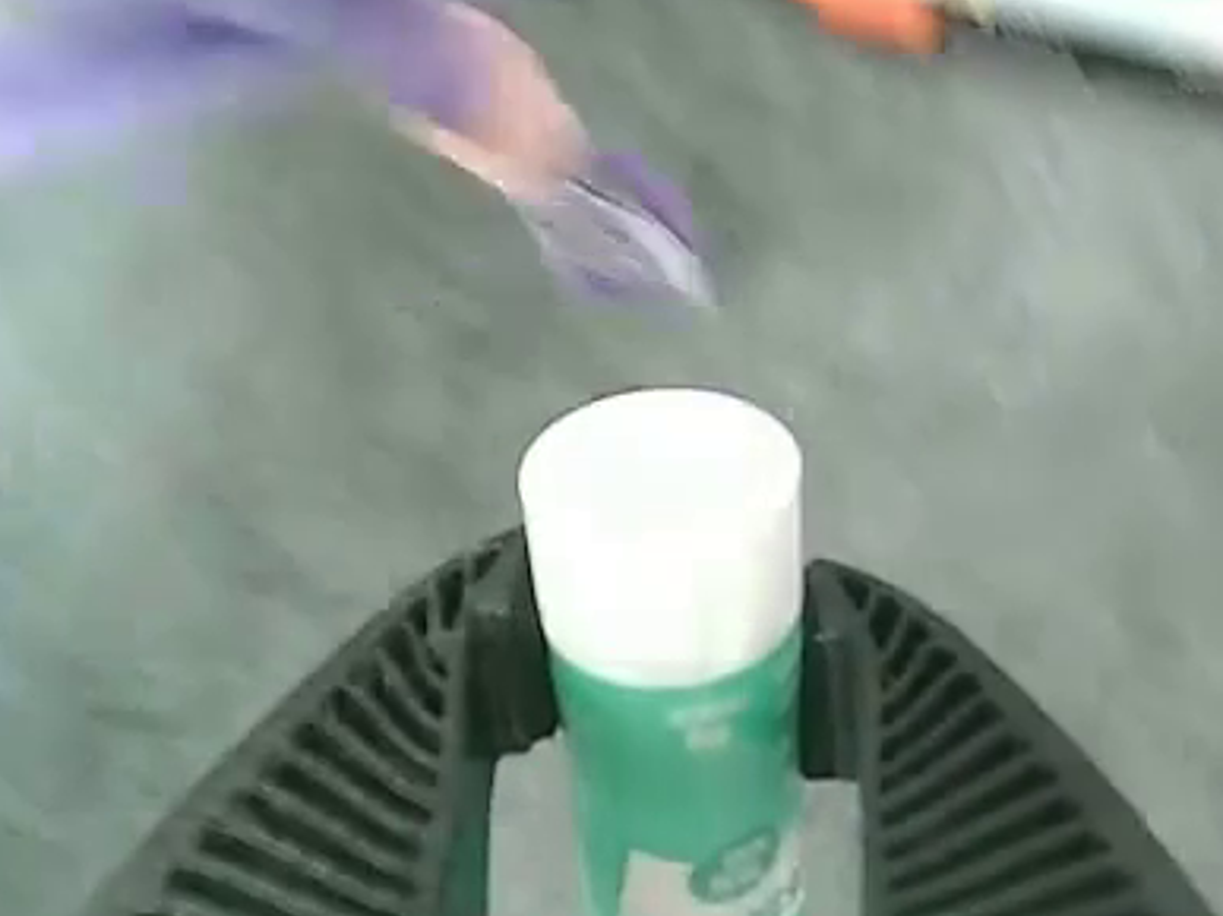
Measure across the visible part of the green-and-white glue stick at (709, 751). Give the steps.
Physical size ≈ 2.0 cm
Endpoints: (571, 756), (799, 749)
Apparent size = √((799 − 571)² + (756 − 749)²) = 228 px
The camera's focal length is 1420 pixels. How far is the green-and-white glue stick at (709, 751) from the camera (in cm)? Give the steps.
Depth = focal length × physical size ÷ apparent size = 1420 × 2.0 ÷ 228 = 12.5 cm
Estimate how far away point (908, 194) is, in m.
0.296
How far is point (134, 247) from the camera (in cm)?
29.2
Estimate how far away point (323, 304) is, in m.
0.293
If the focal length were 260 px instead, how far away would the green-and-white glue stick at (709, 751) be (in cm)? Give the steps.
Depth = focal length × physical size ÷ apparent size = 260 × 2.0 ÷ 228 = 2.3 cm
